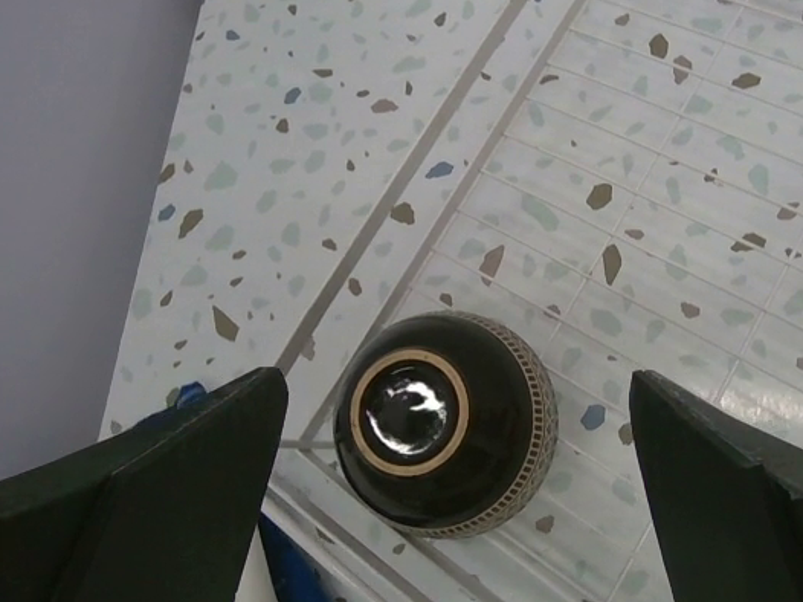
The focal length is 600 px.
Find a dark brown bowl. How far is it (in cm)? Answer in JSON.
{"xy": [446, 411], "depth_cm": 24.7}
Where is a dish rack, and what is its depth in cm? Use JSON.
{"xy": [715, 193], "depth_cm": 35.5}
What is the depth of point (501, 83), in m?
0.414
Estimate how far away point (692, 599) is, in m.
0.105
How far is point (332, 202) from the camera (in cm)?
41.9
